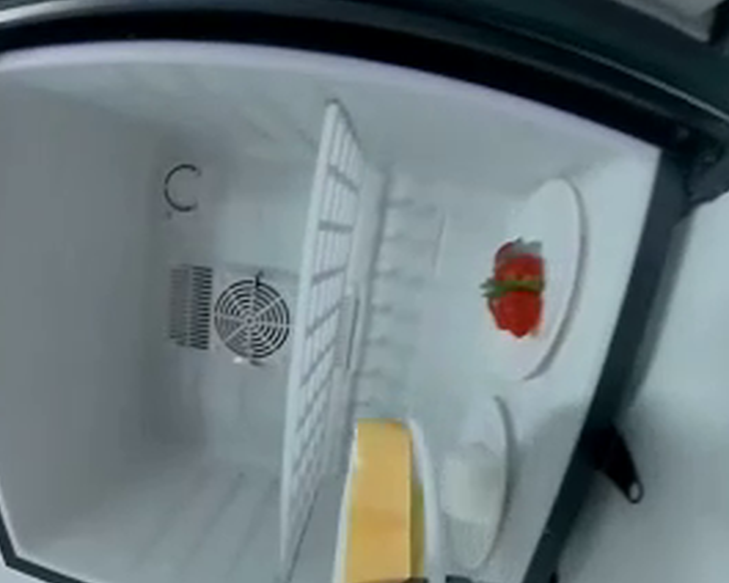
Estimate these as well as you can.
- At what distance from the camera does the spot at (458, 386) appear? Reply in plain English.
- Roughly 43.0 cm from the viewpoint.
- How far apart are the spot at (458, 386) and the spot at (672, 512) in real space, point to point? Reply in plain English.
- That's roughly 27.1 cm.
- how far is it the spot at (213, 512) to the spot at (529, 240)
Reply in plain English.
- Close to 38.6 cm.
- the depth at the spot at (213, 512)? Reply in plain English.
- It's about 37.1 cm away.
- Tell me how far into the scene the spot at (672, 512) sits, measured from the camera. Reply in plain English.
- Around 16.9 cm.
